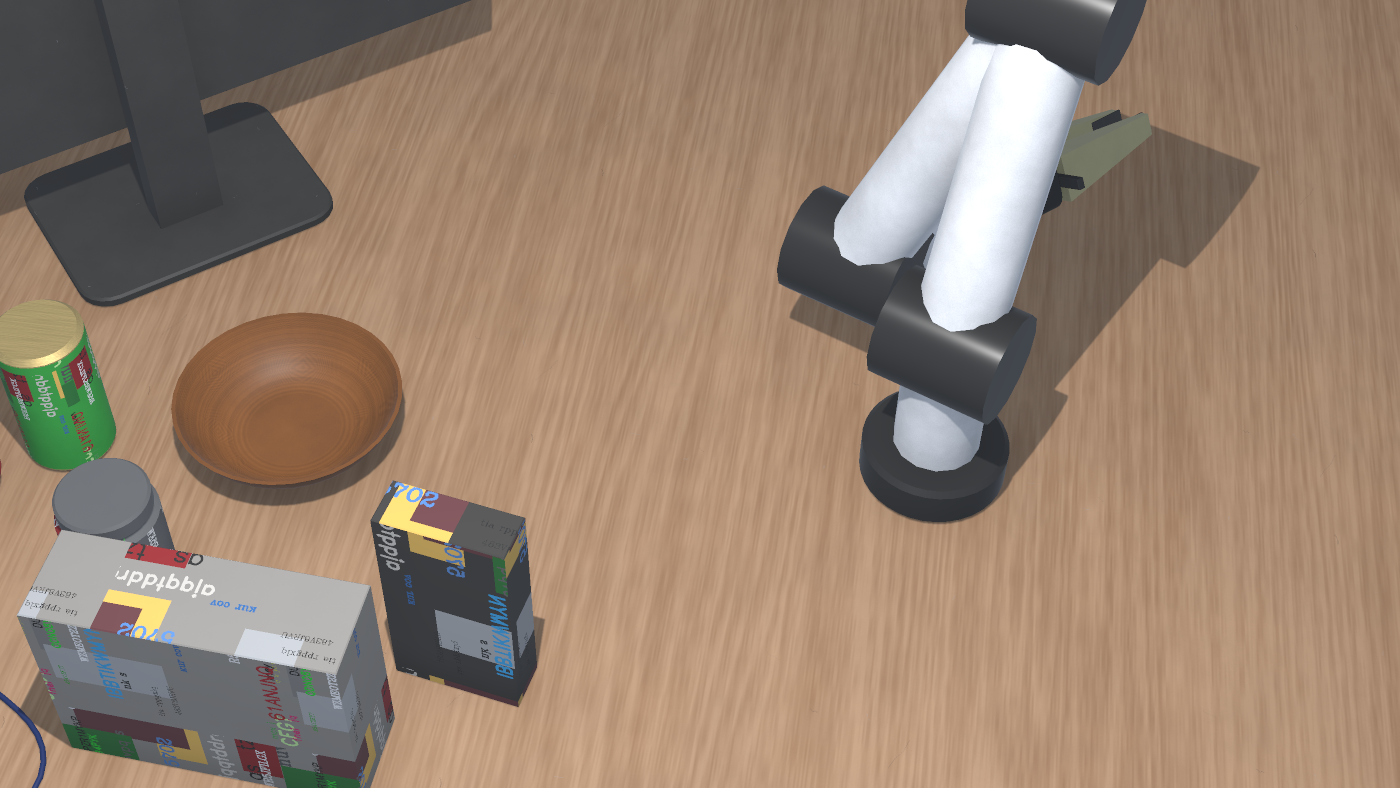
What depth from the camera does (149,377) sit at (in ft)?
5.071

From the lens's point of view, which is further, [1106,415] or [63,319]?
[1106,415]

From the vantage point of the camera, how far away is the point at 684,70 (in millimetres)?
1798

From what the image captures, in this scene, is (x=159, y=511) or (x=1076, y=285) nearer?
(x=159, y=511)

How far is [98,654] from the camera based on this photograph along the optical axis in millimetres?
1228

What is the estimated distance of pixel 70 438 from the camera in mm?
1455

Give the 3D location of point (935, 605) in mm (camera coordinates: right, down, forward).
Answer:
(167, 150, 1417)

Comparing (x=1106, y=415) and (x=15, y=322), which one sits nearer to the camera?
(x=15, y=322)

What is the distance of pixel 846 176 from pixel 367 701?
2.208 ft

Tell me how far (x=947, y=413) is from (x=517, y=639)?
13.48 inches

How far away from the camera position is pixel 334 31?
163.9cm

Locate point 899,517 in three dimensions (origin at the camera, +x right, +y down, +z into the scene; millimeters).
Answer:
(147, 91, 1468)

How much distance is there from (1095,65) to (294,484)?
629 mm

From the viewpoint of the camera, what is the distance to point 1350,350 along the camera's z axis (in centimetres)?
158.6

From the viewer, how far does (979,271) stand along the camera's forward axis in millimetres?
1332

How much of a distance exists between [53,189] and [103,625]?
1.913 feet

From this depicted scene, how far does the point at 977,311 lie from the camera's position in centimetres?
134.7
